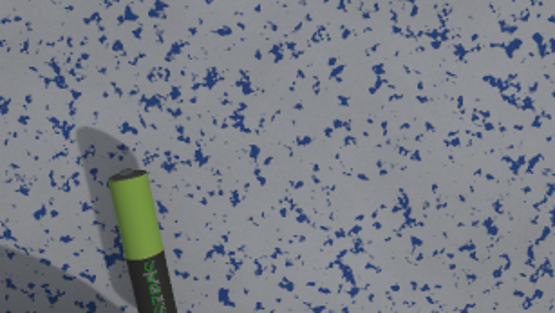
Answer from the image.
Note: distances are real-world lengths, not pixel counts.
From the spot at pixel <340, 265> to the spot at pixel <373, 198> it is 2.1 cm.
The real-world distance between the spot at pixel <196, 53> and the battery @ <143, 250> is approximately 5.3 cm.
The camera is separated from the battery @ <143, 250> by 16.2 cm.
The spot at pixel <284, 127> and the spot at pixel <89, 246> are 6.4 cm apart.
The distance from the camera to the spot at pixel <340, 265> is 17.4 cm.
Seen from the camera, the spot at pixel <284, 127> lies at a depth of 16.6 cm.
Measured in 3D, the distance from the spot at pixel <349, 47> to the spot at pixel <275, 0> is 2.2 cm.
